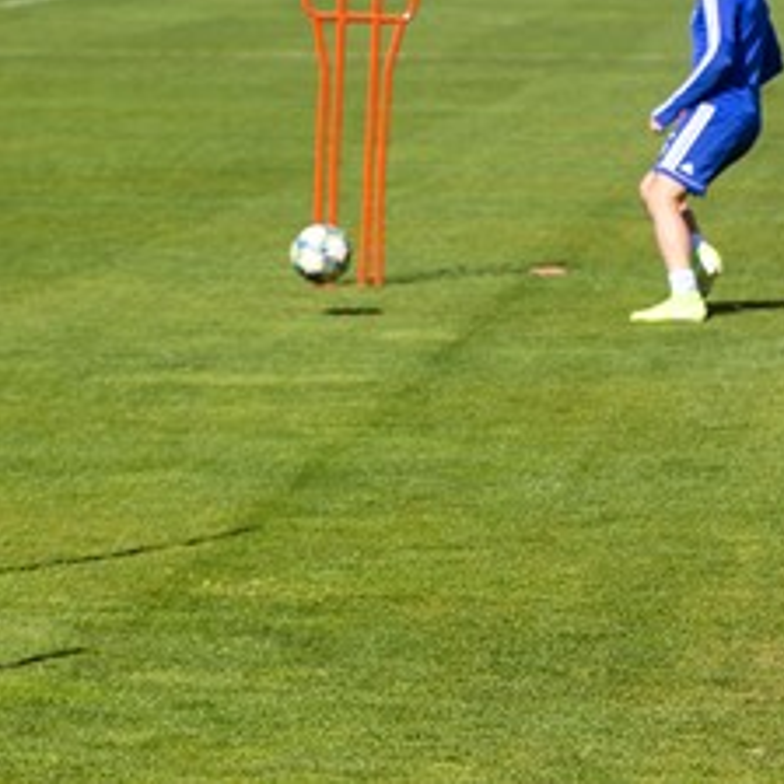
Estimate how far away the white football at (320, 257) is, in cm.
2014.1
